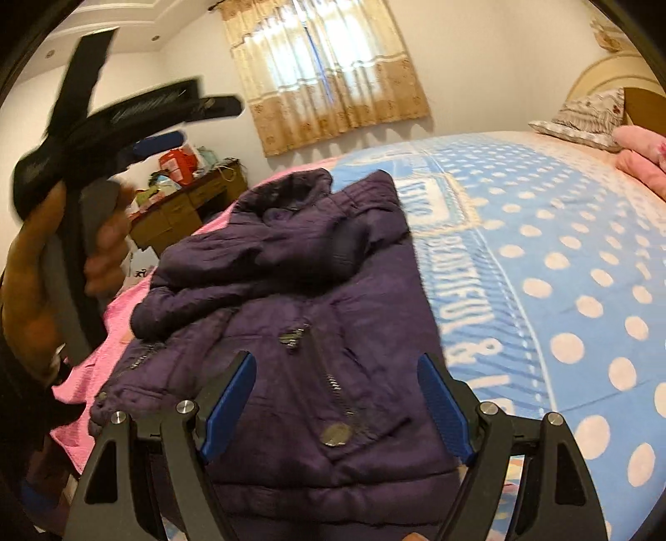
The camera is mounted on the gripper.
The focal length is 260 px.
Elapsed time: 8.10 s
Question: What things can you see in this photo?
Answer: A padded jacket, a bed with a dotted cover, pillows, curtains, a wooden desk with items on it, and a hand holding a black gripper.

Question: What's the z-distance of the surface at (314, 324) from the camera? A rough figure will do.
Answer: 20 cm.

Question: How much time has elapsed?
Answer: 8.10 s

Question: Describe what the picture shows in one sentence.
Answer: A dark purple padded jacket lies on a bed with a blue polka-dot cover, with gripper jaws in front of it and a hand holding another gripper at the left.

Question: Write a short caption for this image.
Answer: Dark purple jacket laid on a bed

